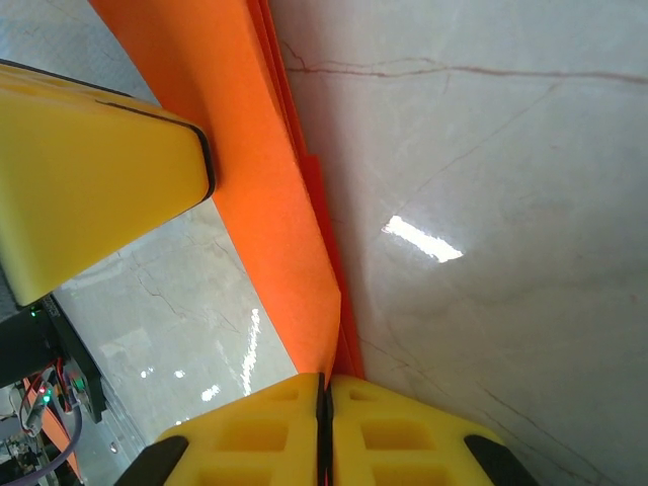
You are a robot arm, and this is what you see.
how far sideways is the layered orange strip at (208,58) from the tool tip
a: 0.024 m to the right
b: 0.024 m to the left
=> b
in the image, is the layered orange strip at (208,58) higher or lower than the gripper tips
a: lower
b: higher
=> b
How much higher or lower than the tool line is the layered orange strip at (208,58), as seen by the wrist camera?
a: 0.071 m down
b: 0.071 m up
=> b
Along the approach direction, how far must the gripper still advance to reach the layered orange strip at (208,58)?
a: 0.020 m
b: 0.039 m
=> a
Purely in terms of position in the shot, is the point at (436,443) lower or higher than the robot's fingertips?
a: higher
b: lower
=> b
